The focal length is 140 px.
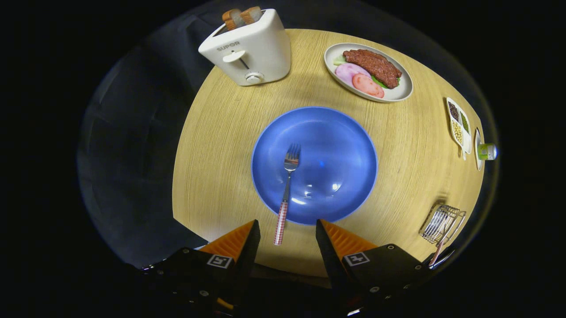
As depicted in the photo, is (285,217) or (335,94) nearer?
(285,217)

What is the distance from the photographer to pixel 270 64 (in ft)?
0.64

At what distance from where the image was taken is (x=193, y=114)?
306 millimetres

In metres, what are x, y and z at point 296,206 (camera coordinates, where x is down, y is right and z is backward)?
(0.085, 0.017, -0.250)

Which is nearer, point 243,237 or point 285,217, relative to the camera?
point 243,237

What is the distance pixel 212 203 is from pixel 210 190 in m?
0.04

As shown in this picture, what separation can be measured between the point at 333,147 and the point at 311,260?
0.28 meters

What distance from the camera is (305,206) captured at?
24.6cm

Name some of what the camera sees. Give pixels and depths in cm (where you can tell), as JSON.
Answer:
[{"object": "desk", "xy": [212, 155], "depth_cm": 29.3}, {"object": "spoon", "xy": [437, 252]}, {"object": "wire cutlery holder", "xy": [442, 224]}, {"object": "blue plate", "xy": [349, 145], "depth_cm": 22.7}, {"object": "fork", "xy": [286, 190], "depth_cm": 23.2}]

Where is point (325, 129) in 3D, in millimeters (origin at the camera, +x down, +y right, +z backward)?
(-70, 67, -235)

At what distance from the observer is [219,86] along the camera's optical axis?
0.951ft

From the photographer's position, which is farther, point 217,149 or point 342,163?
point 217,149

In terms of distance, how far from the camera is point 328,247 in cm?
9.3

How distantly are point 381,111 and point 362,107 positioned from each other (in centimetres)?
4.4

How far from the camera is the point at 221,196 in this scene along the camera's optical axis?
29.1 cm

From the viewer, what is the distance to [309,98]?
0.25m

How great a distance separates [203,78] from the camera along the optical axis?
45.2 cm
